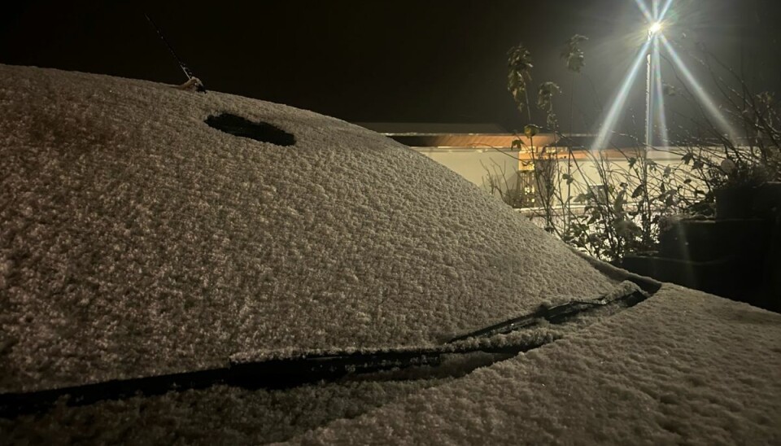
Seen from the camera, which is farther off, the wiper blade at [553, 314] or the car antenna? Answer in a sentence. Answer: Between the wiper blade at [553, 314] and the car antenna, the one lying at greater depth is the car antenna.
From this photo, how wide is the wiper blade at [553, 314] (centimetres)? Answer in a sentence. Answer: The wiper blade at [553, 314] measures 3 cm across.
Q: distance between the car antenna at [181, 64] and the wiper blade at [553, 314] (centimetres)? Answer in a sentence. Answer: The actual distance between the car antenna at [181, 64] and the wiper blade at [553, 314] is close to 131 cm.
